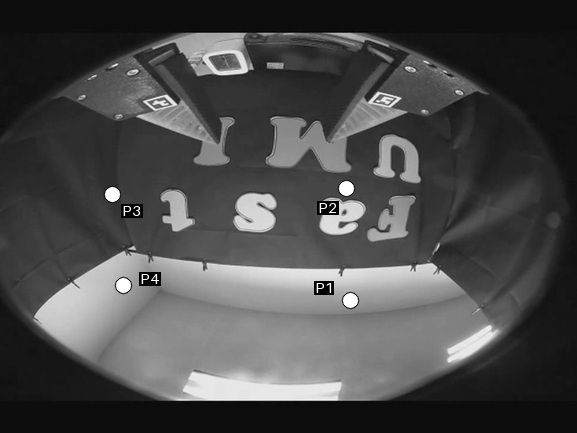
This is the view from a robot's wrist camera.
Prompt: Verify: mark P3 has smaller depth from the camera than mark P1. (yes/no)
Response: yes

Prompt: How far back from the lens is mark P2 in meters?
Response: 1.02 metres

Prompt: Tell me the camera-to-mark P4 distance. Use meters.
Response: 1.91 metres

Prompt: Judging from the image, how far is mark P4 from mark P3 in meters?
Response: 2.01 metres

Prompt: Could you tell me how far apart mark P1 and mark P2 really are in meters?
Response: 2.12 metres

